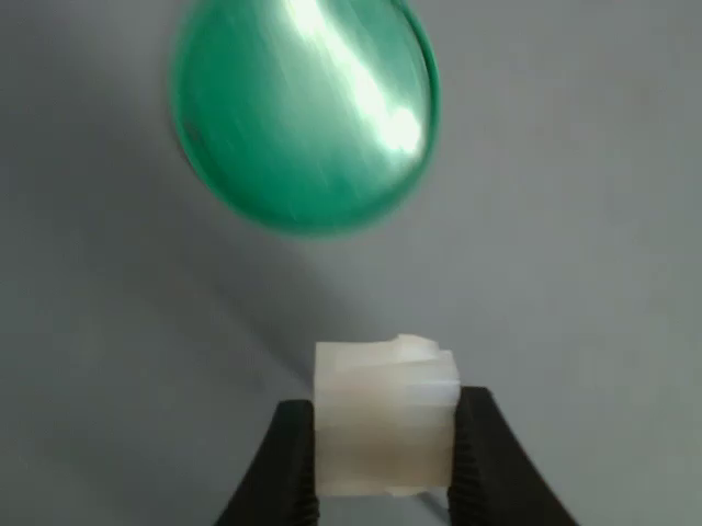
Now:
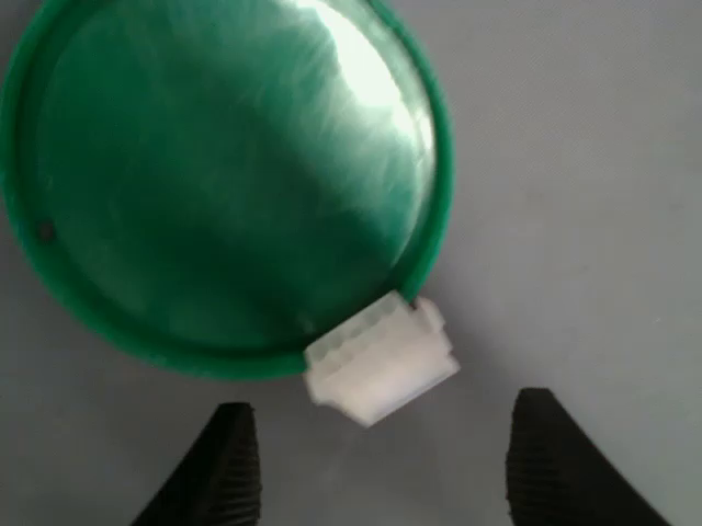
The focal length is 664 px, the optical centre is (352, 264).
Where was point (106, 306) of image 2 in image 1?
[230, 194]
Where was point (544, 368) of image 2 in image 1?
[493, 260]
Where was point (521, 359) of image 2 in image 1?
[479, 253]
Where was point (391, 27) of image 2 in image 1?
[407, 38]
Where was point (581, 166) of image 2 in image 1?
[515, 128]
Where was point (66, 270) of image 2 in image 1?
[209, 169]
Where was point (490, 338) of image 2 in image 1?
[460, 236]
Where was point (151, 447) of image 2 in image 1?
[242, 298]
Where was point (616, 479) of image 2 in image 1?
on the gripper
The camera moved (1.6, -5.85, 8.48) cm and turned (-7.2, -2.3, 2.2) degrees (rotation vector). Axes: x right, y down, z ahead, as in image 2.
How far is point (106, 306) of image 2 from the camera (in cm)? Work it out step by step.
In image 1: (230, 194)
Lens distortion: small
Corrected for the turn = (230, 194) rotated by (7.2, 2.3, -2.2) degrees = (251, 113)
Parallax in y = 113 - 306 = -193 px
Pixels from centre = 113 - 264 = -151 px
Depth = (focal length * move down - pixels from centre * move ahead) / parallax = (664 * (-5.85) - (-151) * 8.48) / (-193) = (-3884.4 - (-1280.48)) / (-193) = -2603.92 / (-193) = 13.5 cm
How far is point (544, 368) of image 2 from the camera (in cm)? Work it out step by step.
In image 1: (493, 260)
Lens distortion: small
Corrected for the turn = (493, 260) rotated by (7.2, 2.3, -2.2) degrees = (521, 170)
Parallax in y = 170 - 368 = -198 px
Pixels from centre = 170 - 264 = -94 px
Depth = (focal length * move down - pixels from centre * move ahead) / parallax = (664 * (-5.85) - (-94) * 8.48) / (-198) = (-3884.4 - (-797.12)) / (-198) = -3087.28 / (-198) = 15.6 cm
